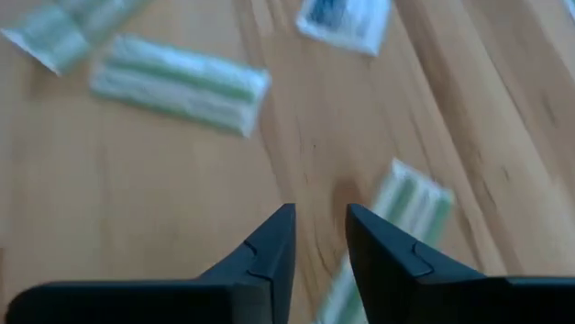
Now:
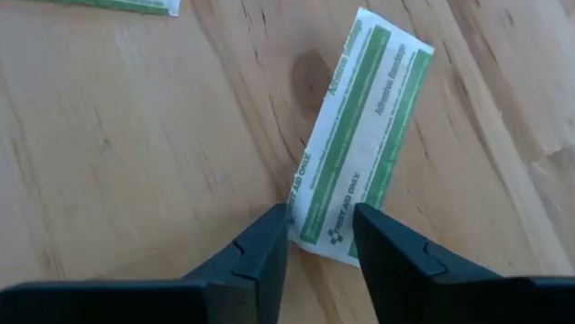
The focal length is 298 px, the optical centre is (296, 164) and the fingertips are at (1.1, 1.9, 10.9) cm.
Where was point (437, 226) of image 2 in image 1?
out of view
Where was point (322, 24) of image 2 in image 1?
[360, 160]
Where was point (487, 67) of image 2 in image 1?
[489, 210]
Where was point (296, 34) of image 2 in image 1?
[338, 162]
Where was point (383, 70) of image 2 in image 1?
[411, 207]
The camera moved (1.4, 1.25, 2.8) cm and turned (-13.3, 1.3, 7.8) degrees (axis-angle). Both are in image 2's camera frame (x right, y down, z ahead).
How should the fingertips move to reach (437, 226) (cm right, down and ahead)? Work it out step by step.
Match in image 1: out of view, so can't triangulate
Depth ≈ 10.2 cm
Right of the camera = (x − centre x) × depth / focal length = (437 − 296) × 10.2 / 298 = 4.8 cm
Down from the camera = (y − centre y) × depth / focal length = (226 − 164) × 10.2 / 298 = 2.1 cm
From the fingertips = (right, down, depth) − fingertips = (4.8, 2.1, 10.2) − (1.1, 1.9, 10.9) = (3.7, 0.2, -0.7) cm
Between the fingers? maybe
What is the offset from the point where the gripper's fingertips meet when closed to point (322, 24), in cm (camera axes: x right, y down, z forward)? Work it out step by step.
Match in image 1: (360, 160)
Lens distortion: small
Without the rotation = (360, 160) rotated by (13.3, -1.3, -7.8) degrees = (349, 81)
Disparity in y = 81 − 24 = 57 px
Pixels from centre = 81 − 164 = -83 px
Depth = (focal length × move down − pixels from centre × move ahead) / disparity = (298 × 1.25 − (-83) × 2.8) / 57 = (372.5 − (-232.4)) / 57 = 604.9 / 57 = 10.6 cm
Right of the camera = (x − centre x) × depth / focal length = (322 − 296) × 10.6 / 298 = 0.9 cm
Down from the camera = (y − centre y) × depth / focal length = (24 − 164) × 10.6 / 298 = -5.0 cm
From the fingertips = (right, down, depth) − fingertips = (0.9, -5.0, 10.6) − (1.1, 1.9, 10.9) = (-0.2, -6.9, -0.3) cm
Between the fingers? no
